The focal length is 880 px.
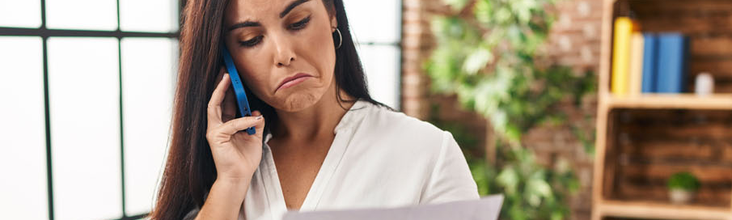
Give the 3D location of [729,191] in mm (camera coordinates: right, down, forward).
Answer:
(1646, 374, 4149)

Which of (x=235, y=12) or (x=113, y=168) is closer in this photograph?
(x=235, y=12)

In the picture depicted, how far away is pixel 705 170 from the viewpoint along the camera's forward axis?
4.19 m

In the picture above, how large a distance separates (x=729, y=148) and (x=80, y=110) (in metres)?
2.96

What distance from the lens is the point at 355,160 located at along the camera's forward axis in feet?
4.07

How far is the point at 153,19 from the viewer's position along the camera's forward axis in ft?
9.21

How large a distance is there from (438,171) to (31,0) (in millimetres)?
1549

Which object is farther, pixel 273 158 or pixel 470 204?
pixel 273 158

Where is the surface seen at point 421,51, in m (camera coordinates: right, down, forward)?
(0.26, -0.28, 4.32)

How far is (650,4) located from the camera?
13.6ft

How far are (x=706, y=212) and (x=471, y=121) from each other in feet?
3.99

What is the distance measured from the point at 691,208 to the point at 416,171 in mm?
2991

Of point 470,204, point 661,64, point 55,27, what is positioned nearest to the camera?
point 470,204

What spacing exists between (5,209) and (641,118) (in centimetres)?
303

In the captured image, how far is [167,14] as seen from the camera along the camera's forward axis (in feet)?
9.42

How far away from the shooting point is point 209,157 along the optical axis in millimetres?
1283

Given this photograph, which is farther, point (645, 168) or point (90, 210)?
point (645, 168)

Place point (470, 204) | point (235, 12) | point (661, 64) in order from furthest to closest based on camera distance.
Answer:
1. point (661, 64)
2. point (235, 12)
3. point (470, 204)

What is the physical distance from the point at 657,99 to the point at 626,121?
472mm

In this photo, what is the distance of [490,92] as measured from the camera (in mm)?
3910

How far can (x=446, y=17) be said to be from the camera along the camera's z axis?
164 inches

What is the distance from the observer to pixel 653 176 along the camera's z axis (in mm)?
4307

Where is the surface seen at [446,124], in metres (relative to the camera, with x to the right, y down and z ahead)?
(0.39, 0.08, 4.40)
